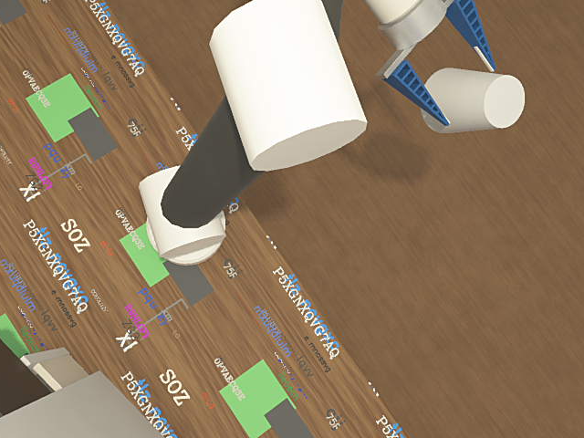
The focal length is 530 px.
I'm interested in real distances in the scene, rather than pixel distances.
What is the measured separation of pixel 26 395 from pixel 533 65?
5.621 ft

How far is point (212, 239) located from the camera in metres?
0.64

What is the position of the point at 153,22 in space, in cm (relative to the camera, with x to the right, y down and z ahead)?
(-41.1, -58.4, 155.3)

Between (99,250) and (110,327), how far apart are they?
10.9cm

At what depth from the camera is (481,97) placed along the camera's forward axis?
532 millimetres

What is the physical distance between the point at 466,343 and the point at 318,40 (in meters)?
1.35

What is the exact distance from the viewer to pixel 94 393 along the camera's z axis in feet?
2.00

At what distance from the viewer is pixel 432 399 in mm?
1473

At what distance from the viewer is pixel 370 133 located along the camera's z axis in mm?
1588

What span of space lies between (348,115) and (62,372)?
489 mm

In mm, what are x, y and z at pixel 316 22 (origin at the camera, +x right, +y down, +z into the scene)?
(15, -126, 340)

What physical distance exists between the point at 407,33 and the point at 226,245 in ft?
1.29

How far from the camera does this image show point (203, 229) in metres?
0.61

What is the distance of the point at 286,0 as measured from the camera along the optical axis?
33.3 cm

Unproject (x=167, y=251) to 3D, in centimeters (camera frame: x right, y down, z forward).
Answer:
(-14.5, 3.8, 60.8)

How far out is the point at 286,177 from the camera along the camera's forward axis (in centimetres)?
152.6

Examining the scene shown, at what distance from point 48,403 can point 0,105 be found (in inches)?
19.16

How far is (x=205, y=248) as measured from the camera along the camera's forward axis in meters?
0.73
